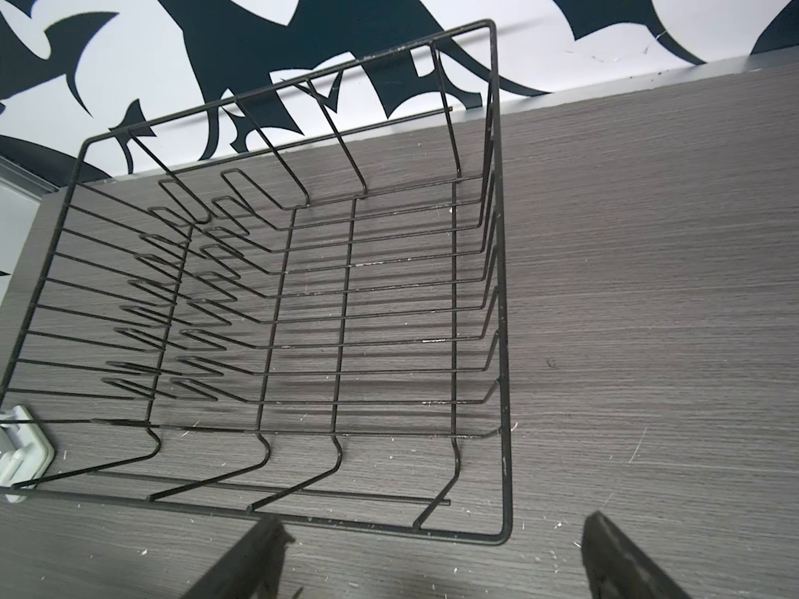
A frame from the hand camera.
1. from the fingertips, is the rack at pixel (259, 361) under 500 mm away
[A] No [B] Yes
B
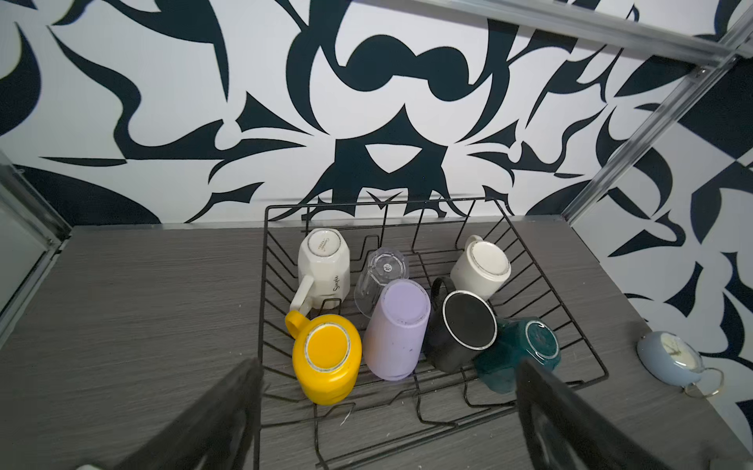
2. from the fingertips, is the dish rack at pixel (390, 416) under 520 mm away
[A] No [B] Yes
B
